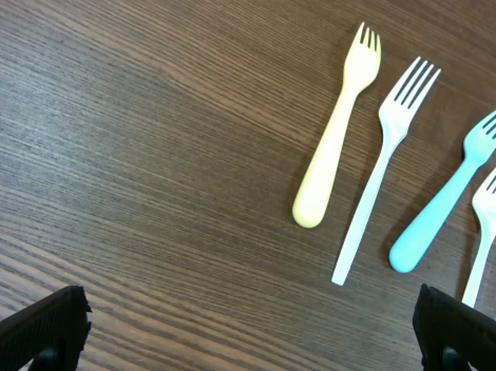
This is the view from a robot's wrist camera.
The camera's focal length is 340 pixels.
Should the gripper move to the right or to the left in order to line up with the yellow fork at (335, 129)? right
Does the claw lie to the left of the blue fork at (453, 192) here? yep
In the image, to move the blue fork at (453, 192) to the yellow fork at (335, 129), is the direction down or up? up
